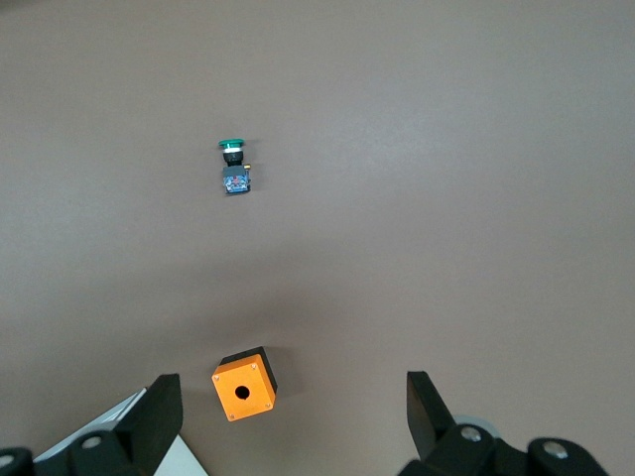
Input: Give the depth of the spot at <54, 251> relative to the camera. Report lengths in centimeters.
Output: 60.9
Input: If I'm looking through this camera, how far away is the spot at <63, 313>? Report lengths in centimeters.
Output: 62.3
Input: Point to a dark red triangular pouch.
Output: Not in the image
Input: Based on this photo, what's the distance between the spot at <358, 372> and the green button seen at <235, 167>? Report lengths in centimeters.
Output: 38.2
